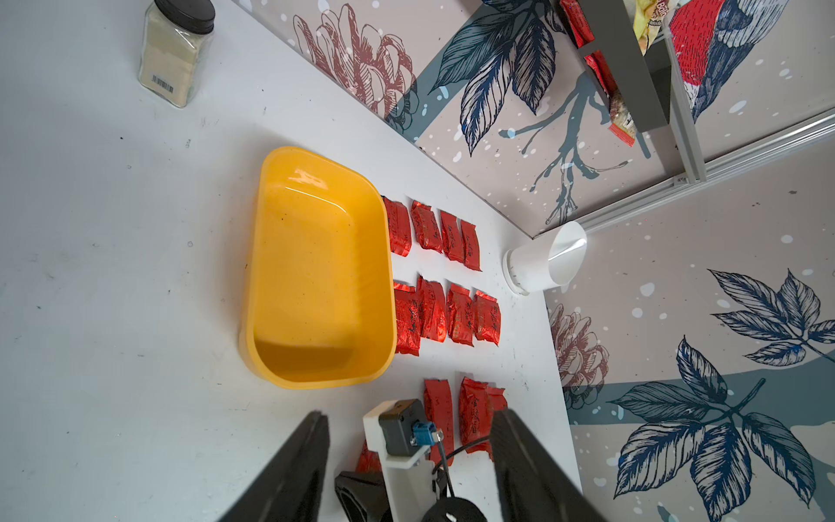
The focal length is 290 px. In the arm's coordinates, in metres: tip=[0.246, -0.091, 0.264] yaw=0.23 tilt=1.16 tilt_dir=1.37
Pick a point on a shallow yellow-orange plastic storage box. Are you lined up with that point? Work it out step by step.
Shallow yellow-orange plastic storage box: at (317, 329)
Where the gripper would land if lowered straight down: (211, 429)
Offset right in the picture ≈ 0.080 m
Offset up in the picture ≈ 0.097 m
Picture right, in the arm's axes = (cos(yaw), sin(yaw)) = (cos(0.23), sin(0.23)) = (0.974, 0.228)
Picture up, in the arm's axes = (-sin(yaw), cos(yaw)) = (-0.228, 0.974)
Move = offset right · picture right + offset up · picture up = 0.080 · (0.974, 0.228) + 0.097 · (-0.228, 0.974) = (0.056, 0.113) m
Target = tip + move = (0.246, -0.091) + (0.056, 0.113) = (0.302, 0.022) m
Distance to move = √(0.056² + 0.113²) = 0.126 m
Lined up (within 0.02 m)? 0.126 ≥ 0.02, so no
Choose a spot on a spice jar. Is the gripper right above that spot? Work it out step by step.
Spice jar: at (178, 20)
Where the gripper would land if lowered straight down: (211, 429)
Offset right in the picture ≈ -0.133 m
Offset up in the picture ≈ 0.288 m
Picture right, in the arm's axes = (cos(yaw), sin(yaw)) = (cos(0.23), sin(0.23)) = (0.974, 0.228)
Picture up, in the arm's axes = (-sin(yaw), cos(yaw)) = (-0.228, 0.974)
Move = offset right · picture right + offset up · picture up = -0.133 · (0.974, 0.228) + 0.288 · (-0.228, 0.974) = (-0.195, 0.250) m
Target = tip + move = (0.246, -0.091) + (-0.195, 0.250) = (0.051, 0.159) m
Distance to move = √((-0.195)² + 0.250²) = 0.317 m
Lined up (within 0.02 m)? 0.317 ≥ 0.02, so no
